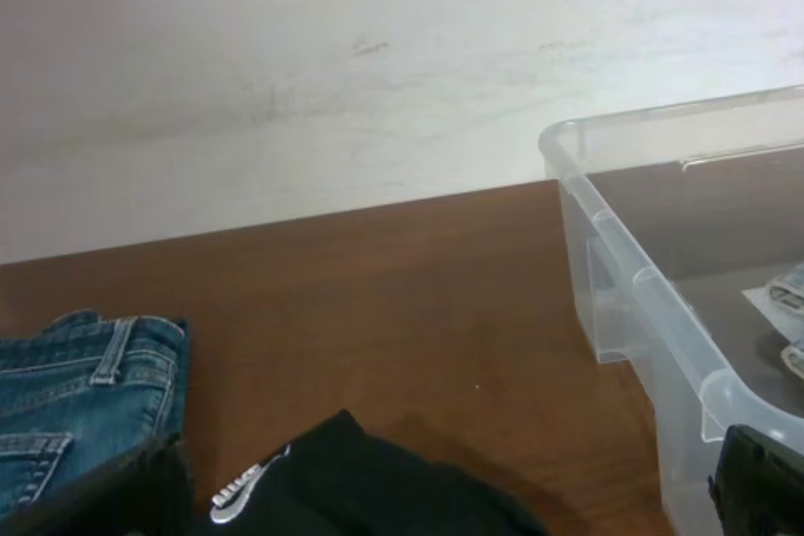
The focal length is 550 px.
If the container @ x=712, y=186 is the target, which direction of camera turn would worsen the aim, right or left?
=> left
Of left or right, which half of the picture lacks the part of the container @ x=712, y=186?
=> left
